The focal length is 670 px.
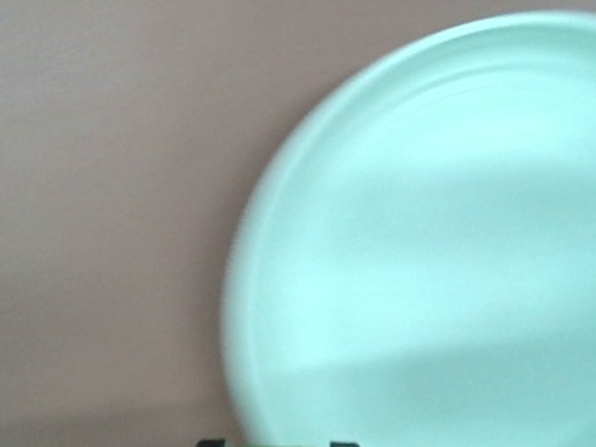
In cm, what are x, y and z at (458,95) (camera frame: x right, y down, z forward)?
(5.5, -4.4, 22.5)

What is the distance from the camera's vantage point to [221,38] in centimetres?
22.9

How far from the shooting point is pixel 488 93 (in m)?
0.23

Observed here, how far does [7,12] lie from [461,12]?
0.505 feet

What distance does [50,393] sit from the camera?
246 millimetres

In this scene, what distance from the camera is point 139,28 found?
0.23 metres

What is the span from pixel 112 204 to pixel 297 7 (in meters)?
0.09

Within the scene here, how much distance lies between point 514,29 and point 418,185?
0.06 meters

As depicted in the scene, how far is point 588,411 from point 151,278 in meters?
0.17

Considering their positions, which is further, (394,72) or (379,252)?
(379,252)

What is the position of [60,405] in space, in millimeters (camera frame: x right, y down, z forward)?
(-88, 67, 247)

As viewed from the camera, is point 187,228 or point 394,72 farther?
point 187,228

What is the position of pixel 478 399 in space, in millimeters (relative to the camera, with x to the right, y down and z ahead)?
(68, 66, 244)

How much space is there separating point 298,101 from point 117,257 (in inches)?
3.35

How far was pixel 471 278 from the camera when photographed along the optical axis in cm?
23.8

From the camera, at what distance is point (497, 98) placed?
22.7 cm

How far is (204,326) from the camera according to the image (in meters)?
0.24

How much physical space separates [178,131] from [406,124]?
3.10 inches

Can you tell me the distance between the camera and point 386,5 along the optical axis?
0.750ft

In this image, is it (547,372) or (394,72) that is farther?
(547,372)

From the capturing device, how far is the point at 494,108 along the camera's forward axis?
0.23 metres
